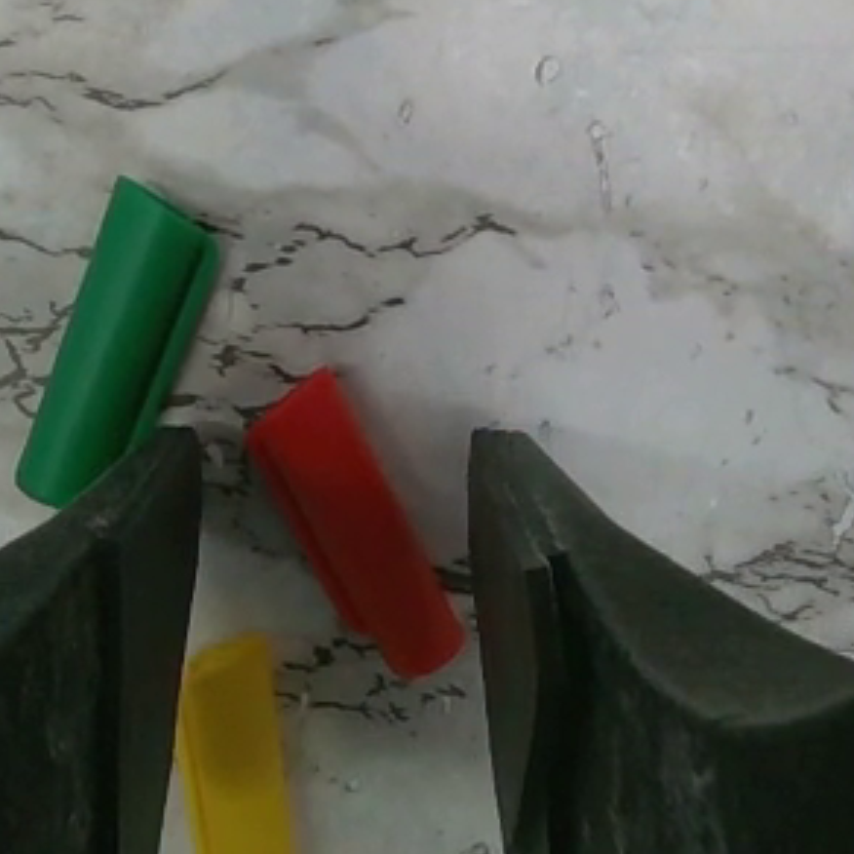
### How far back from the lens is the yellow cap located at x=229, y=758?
15.0 centimeters

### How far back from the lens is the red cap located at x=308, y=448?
14.3 centimeters

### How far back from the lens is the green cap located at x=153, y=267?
14.0 centimeters

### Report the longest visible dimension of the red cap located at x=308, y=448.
4.1 centimeters

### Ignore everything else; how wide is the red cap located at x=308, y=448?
1.4 centimeters

